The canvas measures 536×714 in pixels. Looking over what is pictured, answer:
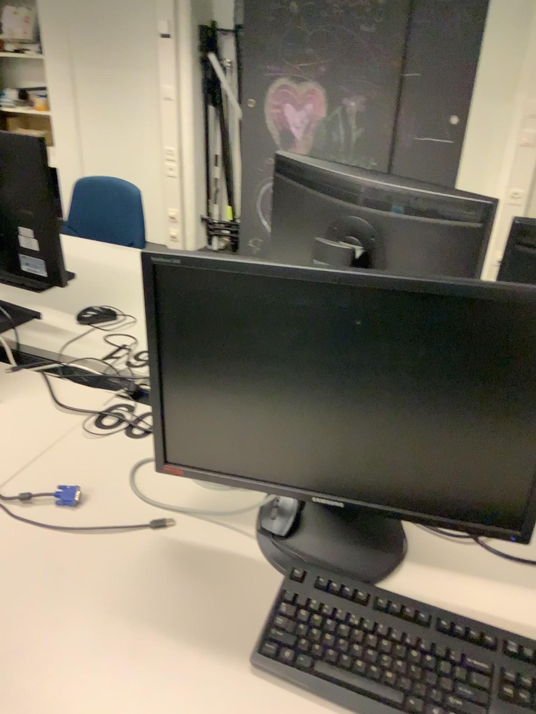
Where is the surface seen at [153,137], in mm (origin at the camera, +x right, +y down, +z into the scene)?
(-804, -1509, 4195)

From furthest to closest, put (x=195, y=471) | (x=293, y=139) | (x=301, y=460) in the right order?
1. (x=293, y=139)
2. (x=195, y=471)
3. (x=301, y=460)

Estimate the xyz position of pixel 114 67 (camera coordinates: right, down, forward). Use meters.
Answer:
(-1.06, -1.96, 4.11)

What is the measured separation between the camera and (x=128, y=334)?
5.20ft

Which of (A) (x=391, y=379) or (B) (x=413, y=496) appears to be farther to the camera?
(B) (x=413, y=496)

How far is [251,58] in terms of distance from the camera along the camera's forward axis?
374cm

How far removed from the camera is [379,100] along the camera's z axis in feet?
11.7

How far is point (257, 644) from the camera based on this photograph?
79 cm

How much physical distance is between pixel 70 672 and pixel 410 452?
529mm

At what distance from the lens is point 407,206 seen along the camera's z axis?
125cm

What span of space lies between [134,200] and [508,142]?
7.13 feet

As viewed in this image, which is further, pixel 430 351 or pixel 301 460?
pixel 301 460

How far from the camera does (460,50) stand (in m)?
3.31

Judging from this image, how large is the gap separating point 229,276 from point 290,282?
83mm

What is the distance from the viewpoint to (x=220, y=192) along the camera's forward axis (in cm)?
434

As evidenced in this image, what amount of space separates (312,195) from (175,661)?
1.00m

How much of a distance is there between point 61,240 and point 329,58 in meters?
2.16

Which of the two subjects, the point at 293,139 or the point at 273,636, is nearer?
the point at 273,636

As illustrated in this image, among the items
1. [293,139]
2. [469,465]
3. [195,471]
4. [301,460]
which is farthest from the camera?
[293,139]

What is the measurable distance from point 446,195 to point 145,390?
0.79m

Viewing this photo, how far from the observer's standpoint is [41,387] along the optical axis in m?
1.34

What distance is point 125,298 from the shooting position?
179cm

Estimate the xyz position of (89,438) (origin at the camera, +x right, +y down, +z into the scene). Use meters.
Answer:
(-0.36, 0.18, 1.19)
